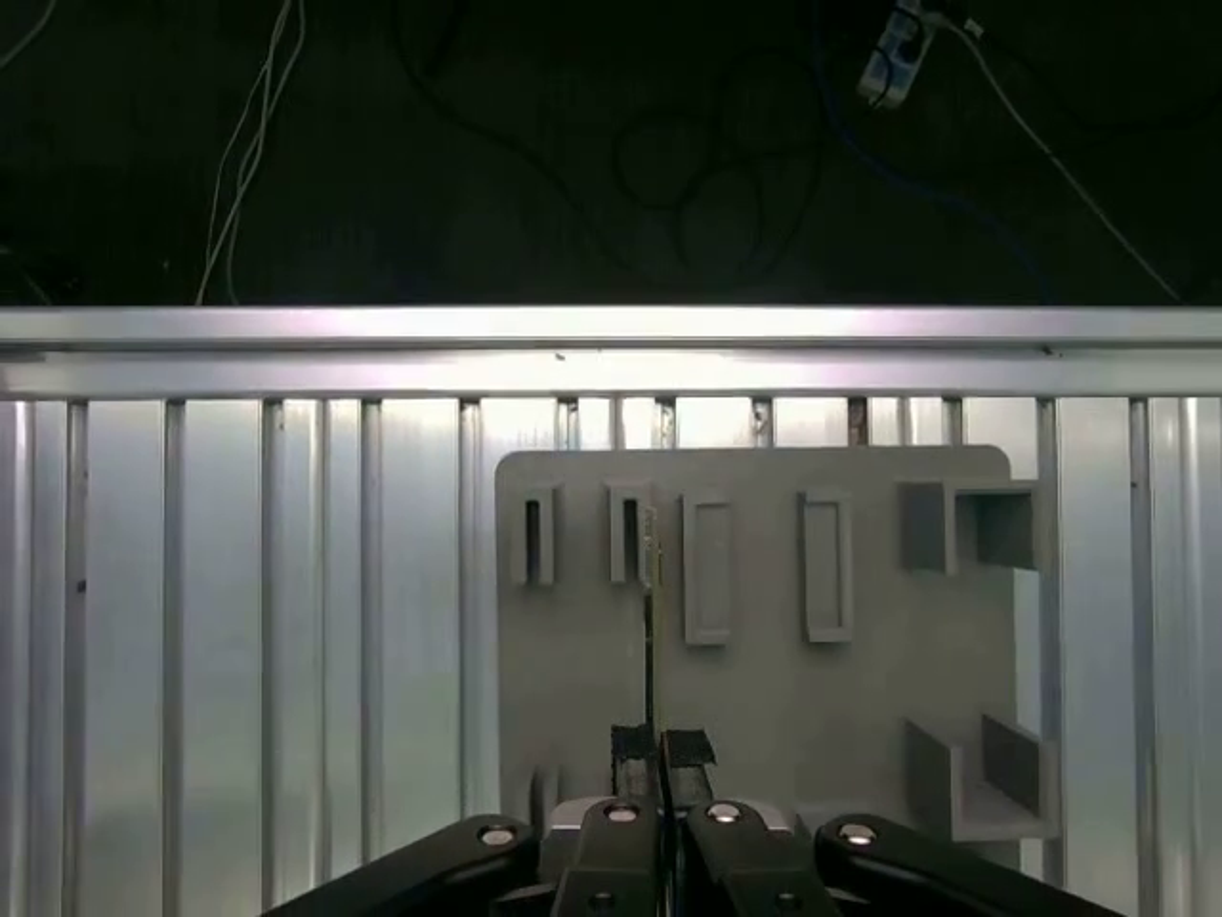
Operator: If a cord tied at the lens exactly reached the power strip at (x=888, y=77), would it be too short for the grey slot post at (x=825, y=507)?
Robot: no
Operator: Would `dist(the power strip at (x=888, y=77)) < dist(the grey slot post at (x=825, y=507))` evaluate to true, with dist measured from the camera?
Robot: no
